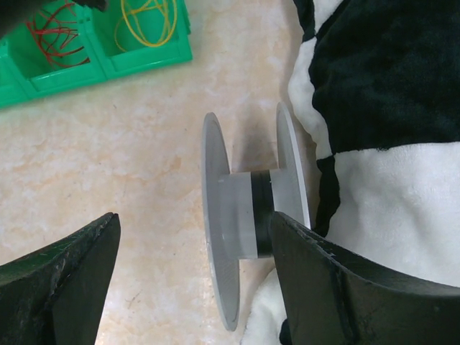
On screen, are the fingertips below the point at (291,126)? Yes.
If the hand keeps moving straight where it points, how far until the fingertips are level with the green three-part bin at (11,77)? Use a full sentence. Projected onto the approach axis, the distance from the fingertips to the green three-part bin comes to 292 mm.
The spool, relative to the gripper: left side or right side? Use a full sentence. To grasp the spool, the jaws have to slide right.
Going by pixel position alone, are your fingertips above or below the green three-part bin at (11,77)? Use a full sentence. In the photo, the fingertips are below the green three-part bin at (11,77).
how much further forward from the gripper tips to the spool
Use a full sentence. Moving straight along its axis, the tool tip reaches the level of the spool after 75 mm.
